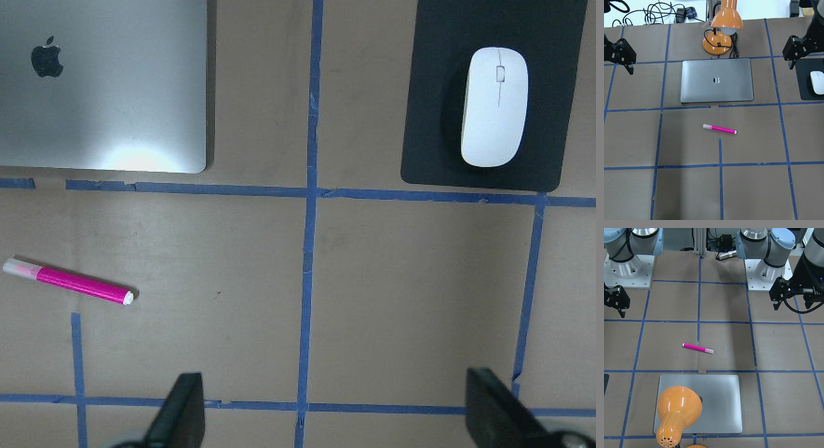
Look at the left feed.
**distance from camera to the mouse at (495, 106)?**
Around 40.9 cm.

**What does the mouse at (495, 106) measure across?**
Approximately 6.1 cm.

